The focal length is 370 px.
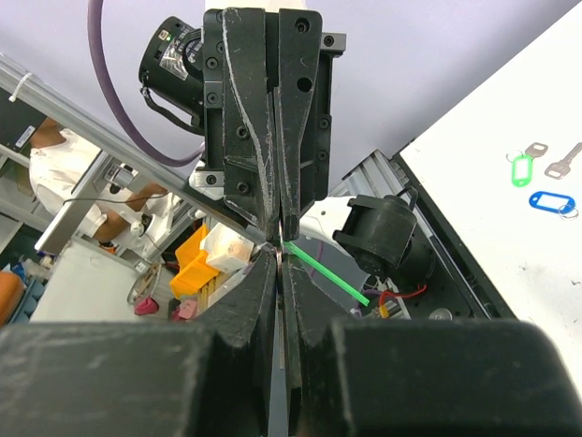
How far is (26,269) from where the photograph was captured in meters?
2.324

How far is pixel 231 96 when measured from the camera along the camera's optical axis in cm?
19.6

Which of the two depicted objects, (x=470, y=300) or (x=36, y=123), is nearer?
(x=470, y=300)

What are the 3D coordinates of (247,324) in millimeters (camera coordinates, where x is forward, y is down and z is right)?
(79, 23, -9)

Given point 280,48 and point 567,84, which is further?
point 567,84

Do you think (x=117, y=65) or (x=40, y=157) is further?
(x=40, y=157)

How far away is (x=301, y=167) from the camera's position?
0.677ft

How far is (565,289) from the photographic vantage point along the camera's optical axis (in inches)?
14.77

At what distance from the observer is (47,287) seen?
2216mm

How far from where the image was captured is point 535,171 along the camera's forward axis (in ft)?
1.516

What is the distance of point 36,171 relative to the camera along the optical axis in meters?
1.220

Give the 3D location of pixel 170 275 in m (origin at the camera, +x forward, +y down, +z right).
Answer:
(2.530, 0.394, -0.829)

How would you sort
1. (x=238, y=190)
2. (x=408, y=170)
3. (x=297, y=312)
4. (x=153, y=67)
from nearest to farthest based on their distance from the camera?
(x=297, y=312), (x=238, y=190), (x=153, y=67), (x=408, y=170)

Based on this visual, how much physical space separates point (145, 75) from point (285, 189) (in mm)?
184

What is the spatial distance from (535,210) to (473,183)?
3.85 inches

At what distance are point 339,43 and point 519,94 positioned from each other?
1.538 feet

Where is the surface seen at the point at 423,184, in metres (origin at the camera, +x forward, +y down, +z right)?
(0.591, -0.054, 0.212)

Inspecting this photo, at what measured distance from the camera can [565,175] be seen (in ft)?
1.420

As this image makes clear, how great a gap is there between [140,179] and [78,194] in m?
0.139

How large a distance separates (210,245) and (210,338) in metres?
0.830

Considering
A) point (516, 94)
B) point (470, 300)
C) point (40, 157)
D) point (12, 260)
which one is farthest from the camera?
point (12, 260)

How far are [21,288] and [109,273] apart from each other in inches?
22.32

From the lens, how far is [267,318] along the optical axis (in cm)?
8.9
